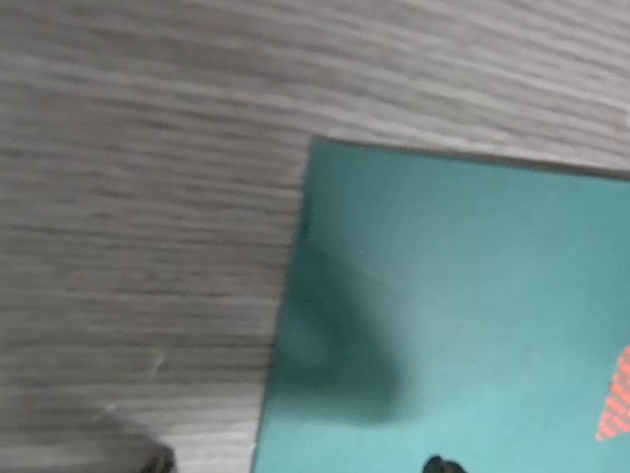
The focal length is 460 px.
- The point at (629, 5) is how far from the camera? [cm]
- About 7.8 centimetres
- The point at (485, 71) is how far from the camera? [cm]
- About 7.5 centimetres
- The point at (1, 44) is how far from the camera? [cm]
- About 5.2 centimetres
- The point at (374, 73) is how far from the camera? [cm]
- About 6.9 centimetres
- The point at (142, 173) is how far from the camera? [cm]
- About 6.4 centimetres
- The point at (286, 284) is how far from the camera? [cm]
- About 8.0 centimetres
